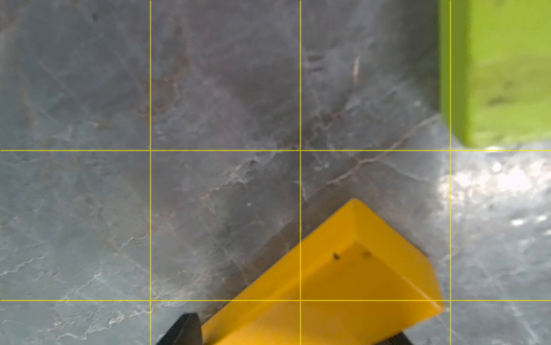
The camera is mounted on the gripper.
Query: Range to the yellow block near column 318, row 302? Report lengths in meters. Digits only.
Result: 0.071
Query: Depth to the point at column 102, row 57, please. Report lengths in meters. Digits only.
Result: 0.069
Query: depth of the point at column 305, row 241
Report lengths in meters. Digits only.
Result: 0.080
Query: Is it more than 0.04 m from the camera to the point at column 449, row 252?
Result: Yep.
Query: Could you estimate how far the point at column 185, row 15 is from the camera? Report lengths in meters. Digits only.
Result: 0.060
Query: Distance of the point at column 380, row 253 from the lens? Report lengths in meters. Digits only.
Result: 0.063
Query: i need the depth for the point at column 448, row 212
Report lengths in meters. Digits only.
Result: 0.069
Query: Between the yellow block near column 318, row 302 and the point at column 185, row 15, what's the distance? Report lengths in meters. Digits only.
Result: 0.069
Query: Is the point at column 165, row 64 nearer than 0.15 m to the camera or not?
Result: Yep.
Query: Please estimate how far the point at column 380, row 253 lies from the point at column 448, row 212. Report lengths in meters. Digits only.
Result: 0.021
